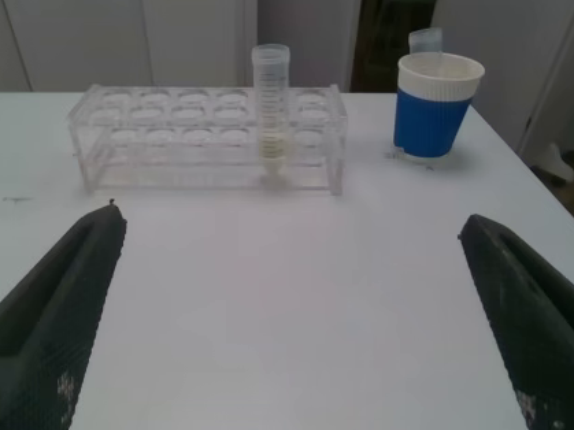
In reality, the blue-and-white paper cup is 6.4 centimetres wide.
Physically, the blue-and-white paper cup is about 10.1 centimetres in length.
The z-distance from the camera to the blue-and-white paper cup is 43.6 centimetres.
